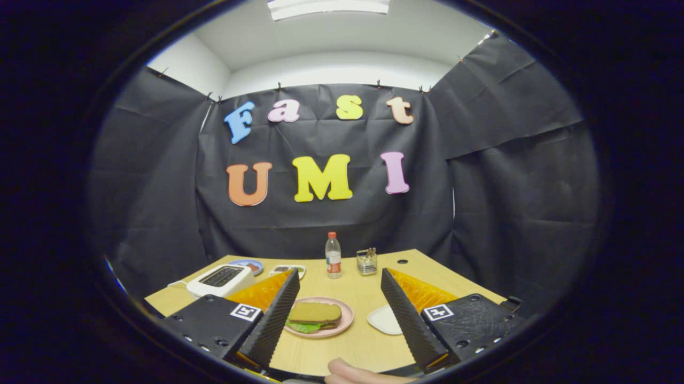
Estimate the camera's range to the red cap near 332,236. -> around 0.644 m
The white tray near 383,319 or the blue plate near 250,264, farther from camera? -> the blue plate
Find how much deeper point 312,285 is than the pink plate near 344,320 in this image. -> around 0.239 m
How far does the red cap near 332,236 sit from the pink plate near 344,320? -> around 0.374 m
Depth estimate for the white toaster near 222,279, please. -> around 0.292 m
